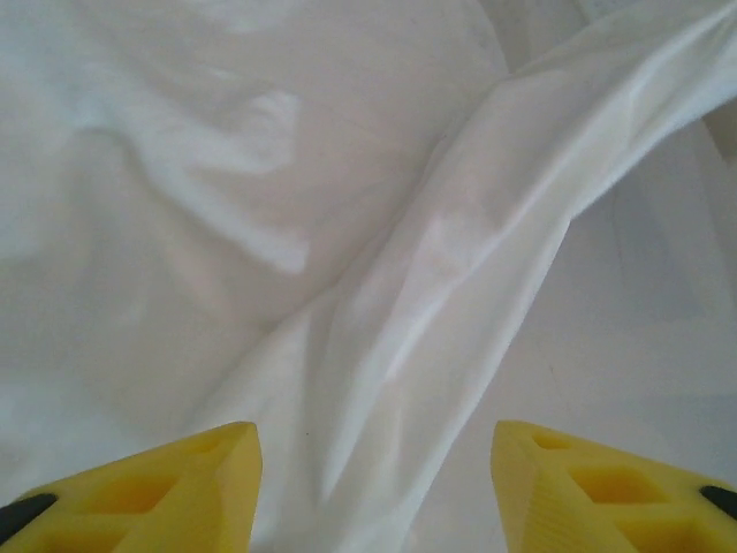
[request] The t-shirt located at (461, 265) to point (624, 195), how far?
[reply] It comes to 280 mm.
[request] How far into the scene is the t-shirt located at (461, 265), counting from the camera?
[reply] Depth: 189 mm.
[request] Distance of point (255, 106) relative to point (235, 114)?
[reply] They're about 12 mm apart.
[request] Next, the distance between point (461, 22) and point (129, 182).
[reply] Just about 276 mm.
[request] Depth to point (624, 195), please.
[reply] It's about 390 mm away.
[request] Of point (461, 22) and point (639, 139), which lies nearer to the camera?
[reply] The closer one is point (639, 139).
[request] Which is nearest the camera out of point (699, 310) and point (255, 106)?
[reply] Point (255, 106) is closer to the camera.
[request] Estimate the true distance between point (639, 139) and point (699, 310).
[reply] Close to 269 mm.
